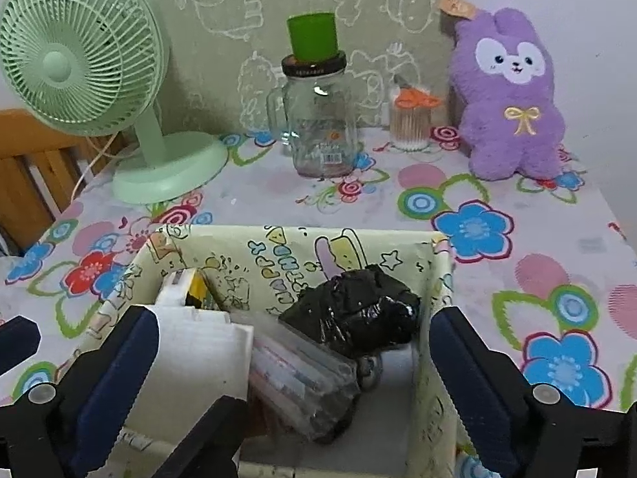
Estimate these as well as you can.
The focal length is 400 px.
To crop this photo so the purple plush rabbit stays in but the green desk fan is cut off, which side should I trim from, left or right? left
If a sideways scanning beam hits the green desk fan after the purple plush rabbit, is it travelling toward the right or left? left
